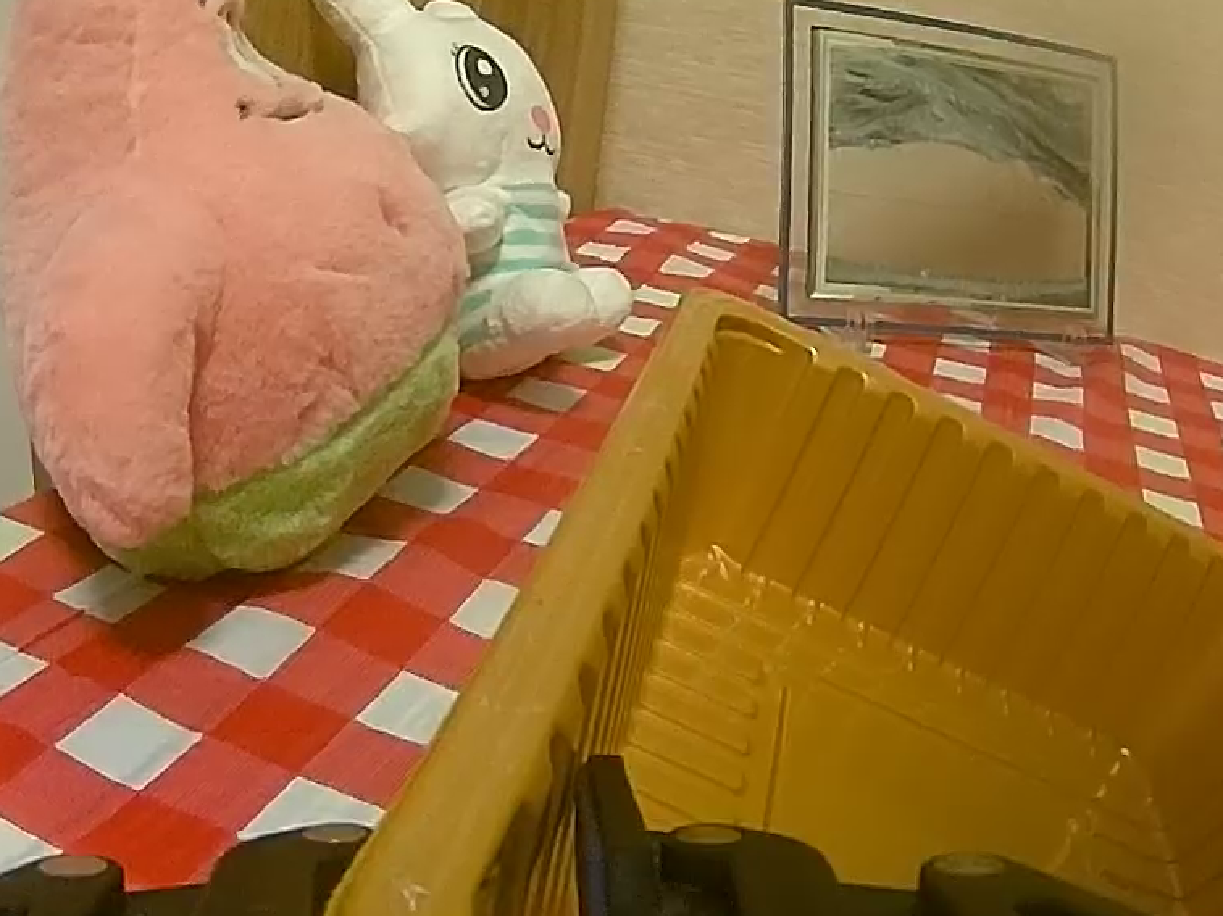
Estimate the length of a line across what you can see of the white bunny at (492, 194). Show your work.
True size ≈ 16.0 cm
Opposite edges: (416, 1), (556, 357)
Size in pixels = √((556 − 416)² + (357 − 1)²) = 383 px
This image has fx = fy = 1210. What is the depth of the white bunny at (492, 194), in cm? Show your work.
Depth = focal length × true size ÷ size in pixels = 1210 × 16.0 ÷ 383 = 50.5 cm
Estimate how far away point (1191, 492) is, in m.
0.50
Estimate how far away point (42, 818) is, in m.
0.25
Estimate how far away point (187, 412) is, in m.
0.28
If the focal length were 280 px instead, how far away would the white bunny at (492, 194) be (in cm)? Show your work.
Depth = focal length × true size ÷ size in pixels = 280 × 16.0 ÷ 383 = 11.7 cm
